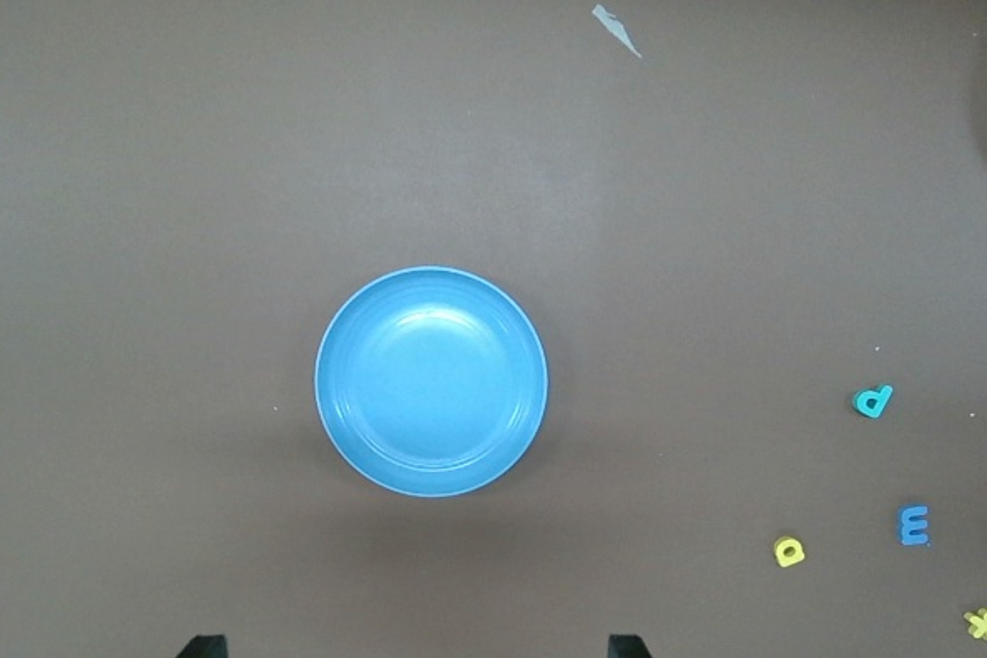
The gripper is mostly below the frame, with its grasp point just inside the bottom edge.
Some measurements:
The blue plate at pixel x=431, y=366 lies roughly 40.7 cm from the fingertips.
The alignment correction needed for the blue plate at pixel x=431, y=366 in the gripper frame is 1.6 cm left and 6.2 cm up.
